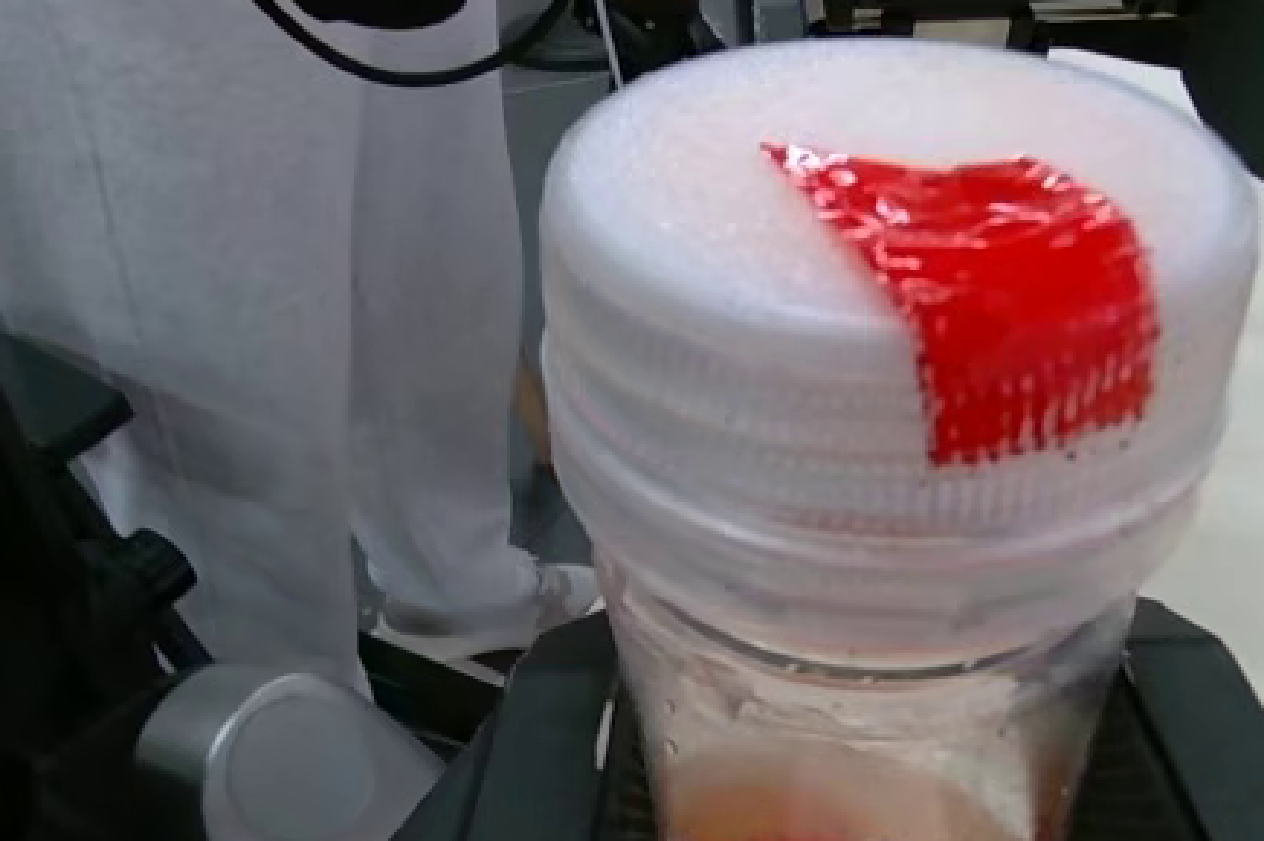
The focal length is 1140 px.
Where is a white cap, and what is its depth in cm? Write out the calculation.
Position in the image: (740, 439)
Edges: (549, 348), (1233, 348)
Apparent size = 1233 - 549 = 684 px
True size ≈ 3.7 cm
Depth = focal length · true size / apparent size = 1140 · 3.7 / 684 = 6.2 cm
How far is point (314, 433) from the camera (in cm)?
86.1
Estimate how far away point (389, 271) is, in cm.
88.1
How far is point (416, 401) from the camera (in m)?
0.982
